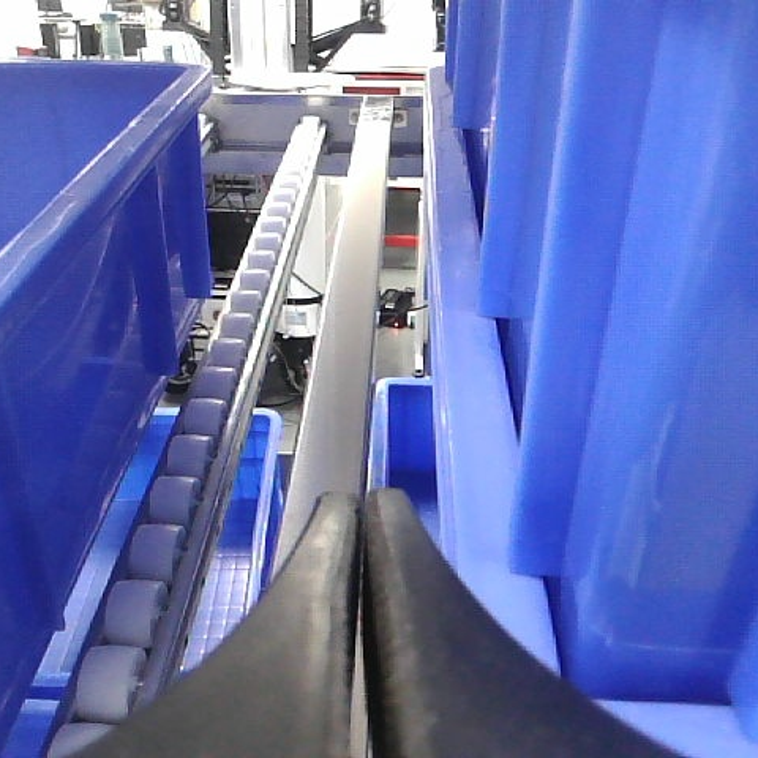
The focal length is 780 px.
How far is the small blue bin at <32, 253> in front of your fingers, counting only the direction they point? 17.7 centimetres
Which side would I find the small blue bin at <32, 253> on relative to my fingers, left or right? left
